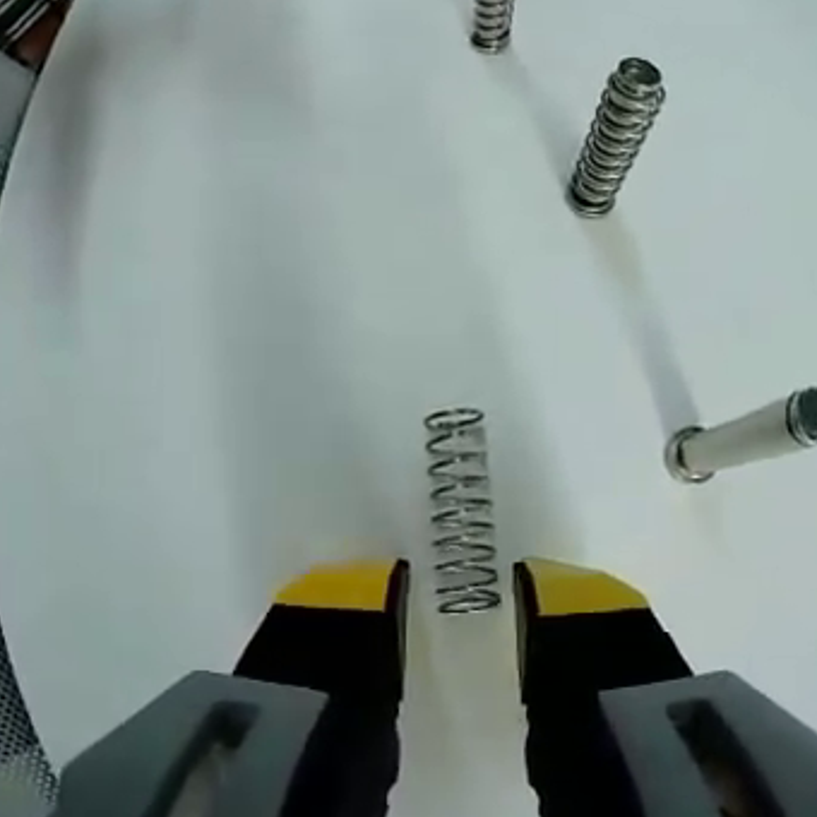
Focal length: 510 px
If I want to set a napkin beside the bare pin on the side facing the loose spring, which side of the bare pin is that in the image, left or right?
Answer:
Left
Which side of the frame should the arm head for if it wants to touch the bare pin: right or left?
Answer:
Right
